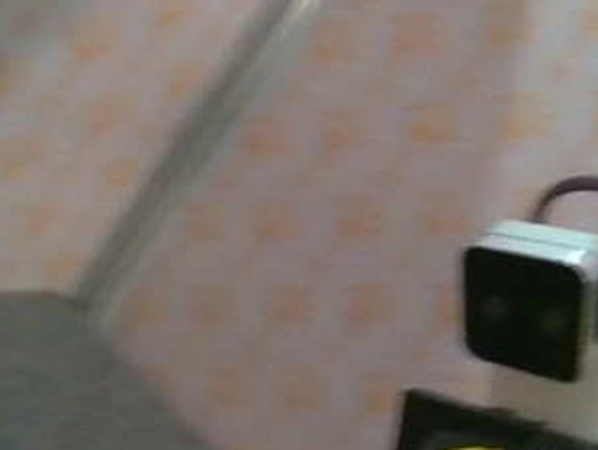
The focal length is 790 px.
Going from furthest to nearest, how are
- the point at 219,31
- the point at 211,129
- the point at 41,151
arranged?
the point at 211,129 > the point at 219,31 > the point at 41,151

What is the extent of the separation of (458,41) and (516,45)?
0.194 feet

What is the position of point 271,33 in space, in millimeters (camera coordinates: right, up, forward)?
(-27, 202, 867)

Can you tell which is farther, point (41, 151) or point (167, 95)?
point (167, 95)

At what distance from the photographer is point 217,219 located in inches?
35.83

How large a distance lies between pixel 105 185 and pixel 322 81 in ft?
0.844

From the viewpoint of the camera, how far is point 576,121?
760mm

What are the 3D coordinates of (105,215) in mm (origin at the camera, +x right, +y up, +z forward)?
(-215, 9, 903)

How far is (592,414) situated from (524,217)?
0.549m

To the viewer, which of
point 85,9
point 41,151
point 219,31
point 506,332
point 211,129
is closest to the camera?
point 506,332

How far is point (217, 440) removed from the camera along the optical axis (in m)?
0.899

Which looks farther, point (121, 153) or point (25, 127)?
point (121, 153)

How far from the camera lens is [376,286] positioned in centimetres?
83.3

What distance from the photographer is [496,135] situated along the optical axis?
0.791 m

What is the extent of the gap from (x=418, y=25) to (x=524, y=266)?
63.7 cm

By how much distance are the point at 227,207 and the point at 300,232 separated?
0.093 metres

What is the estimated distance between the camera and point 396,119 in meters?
0.832

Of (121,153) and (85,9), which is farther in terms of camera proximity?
(121,153)

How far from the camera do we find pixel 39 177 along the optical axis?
778 millimetres

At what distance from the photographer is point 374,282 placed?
83.5 cm

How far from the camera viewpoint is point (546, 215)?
76.7cm

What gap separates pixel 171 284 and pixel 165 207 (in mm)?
89

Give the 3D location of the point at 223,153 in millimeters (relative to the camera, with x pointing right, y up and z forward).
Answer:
(-83, 79, 910)
